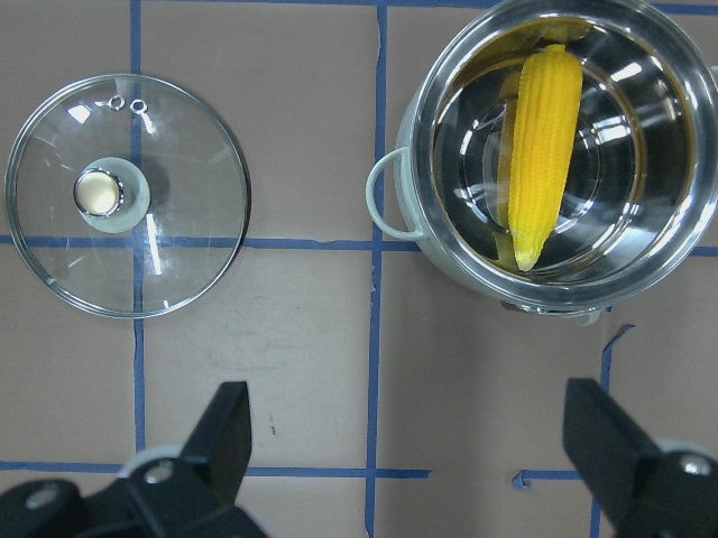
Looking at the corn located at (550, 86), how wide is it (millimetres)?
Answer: Approx. 47 mm.
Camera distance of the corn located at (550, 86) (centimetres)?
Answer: Approx. 42 cm.
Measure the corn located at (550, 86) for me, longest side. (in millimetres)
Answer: Approx. 185 mm.
